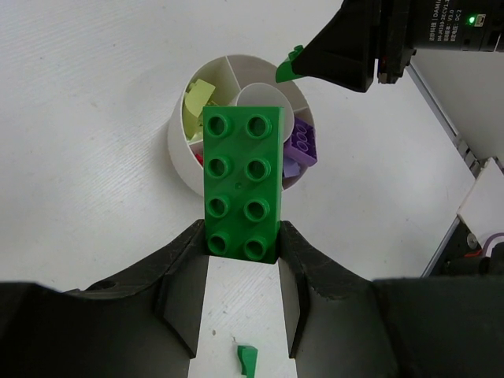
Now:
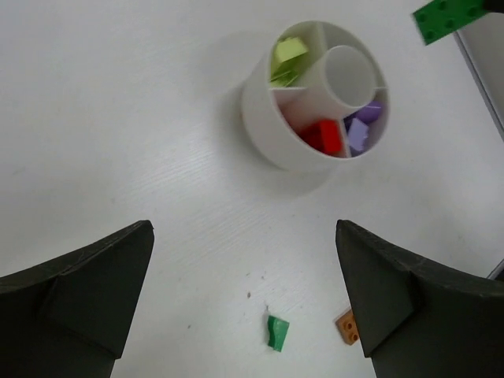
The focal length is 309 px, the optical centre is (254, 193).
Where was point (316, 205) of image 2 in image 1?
hidden
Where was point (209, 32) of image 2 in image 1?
[121, 76]
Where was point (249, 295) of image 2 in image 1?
[214, 333]
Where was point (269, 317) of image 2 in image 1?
[238, 347]
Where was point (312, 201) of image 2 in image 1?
hidden
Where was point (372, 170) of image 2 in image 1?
[314, 177]
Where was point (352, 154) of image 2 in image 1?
[285, 183]
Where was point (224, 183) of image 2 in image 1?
[168, 230]
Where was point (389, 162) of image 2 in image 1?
[330, 165]
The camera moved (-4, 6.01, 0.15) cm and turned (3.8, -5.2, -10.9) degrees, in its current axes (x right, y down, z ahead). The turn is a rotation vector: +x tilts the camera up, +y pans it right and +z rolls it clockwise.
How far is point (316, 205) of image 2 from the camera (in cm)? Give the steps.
In image 1: hidden, so can't triangulate
Depth by eye ≈ 39.2 cm
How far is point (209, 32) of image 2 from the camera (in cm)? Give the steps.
In image 1: (121, 76)
Lens distortion: small
With the camera's turn undone = (121, 76) rotated by (-3.8, 5.2, 10.9) degrees = (177, 83)
Disparity in y = 83 − 32 = 51 px
Pixels from centre = 83 − 193 = -110 px
Depth = (focal length × move down − pixels from centre × move ahead) / disparity = (309 × 6.01 − (-110) × 0.15) / 51 = (1857.09 − (-16.5)) / 51 = 1873.59 / 51 = 36.7 cm
